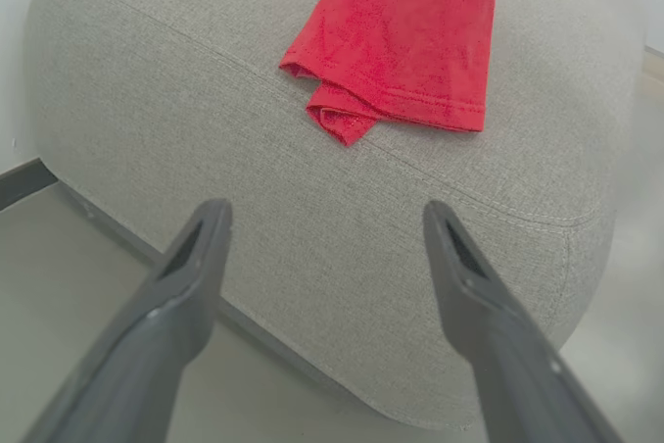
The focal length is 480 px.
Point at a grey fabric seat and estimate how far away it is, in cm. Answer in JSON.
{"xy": [173, 4], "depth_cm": 38.4}
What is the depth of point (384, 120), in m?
0.338
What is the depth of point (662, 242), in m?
0.894
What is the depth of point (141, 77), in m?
0.383
